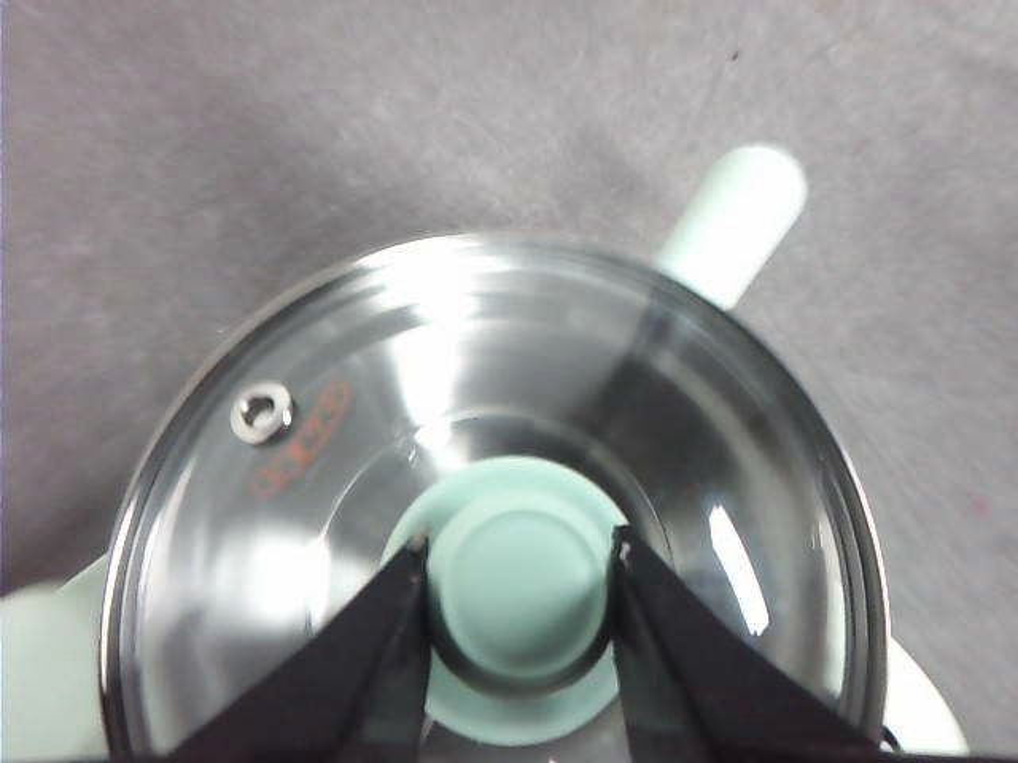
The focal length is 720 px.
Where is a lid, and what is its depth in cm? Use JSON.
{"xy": [436, 356], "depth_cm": 17.1}
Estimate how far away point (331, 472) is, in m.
0.169
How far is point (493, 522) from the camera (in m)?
0.110
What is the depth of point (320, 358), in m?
0.163
